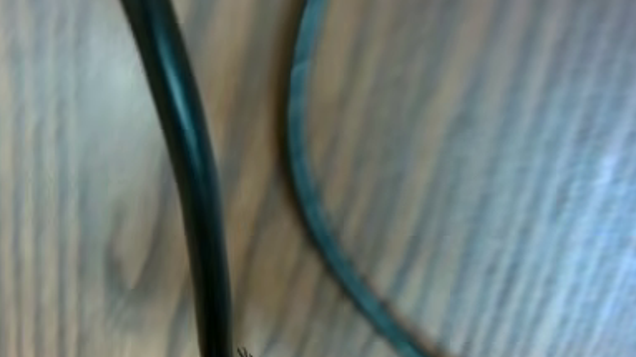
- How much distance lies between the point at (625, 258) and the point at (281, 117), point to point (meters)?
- 0.079 meters.
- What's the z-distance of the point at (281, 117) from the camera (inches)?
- 4.4 inches.
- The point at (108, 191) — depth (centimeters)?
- 11.4 centimeters.
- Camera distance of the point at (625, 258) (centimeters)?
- 12.4 centimeters.
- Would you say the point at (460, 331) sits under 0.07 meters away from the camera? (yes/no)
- No.
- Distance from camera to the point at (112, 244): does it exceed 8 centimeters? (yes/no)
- Yes.
